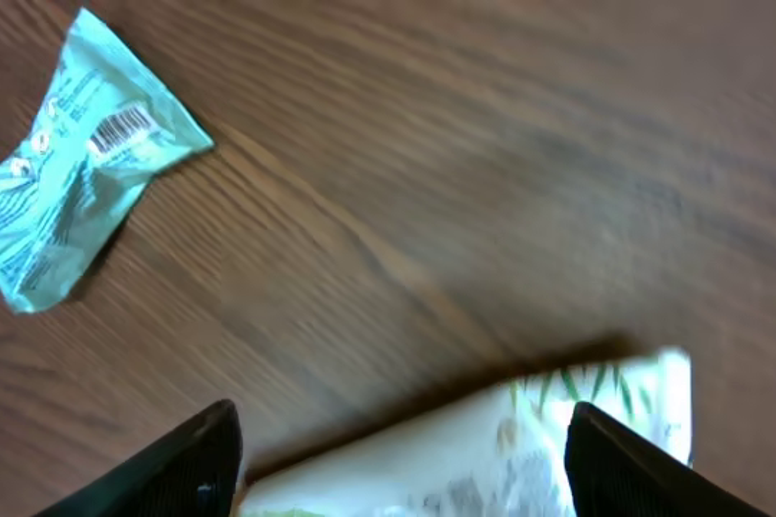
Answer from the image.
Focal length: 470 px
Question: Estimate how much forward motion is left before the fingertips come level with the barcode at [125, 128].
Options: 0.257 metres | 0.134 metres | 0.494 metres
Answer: 0.134 metres

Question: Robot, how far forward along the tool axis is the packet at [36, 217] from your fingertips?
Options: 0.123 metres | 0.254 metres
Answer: 0.123 metres

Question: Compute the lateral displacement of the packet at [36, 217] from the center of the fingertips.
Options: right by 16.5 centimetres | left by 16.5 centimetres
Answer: left by 16.5 centimetres

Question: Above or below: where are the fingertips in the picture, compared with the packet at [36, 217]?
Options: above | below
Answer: below

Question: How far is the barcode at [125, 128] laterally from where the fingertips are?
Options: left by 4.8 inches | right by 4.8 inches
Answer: left by 4.8 inches

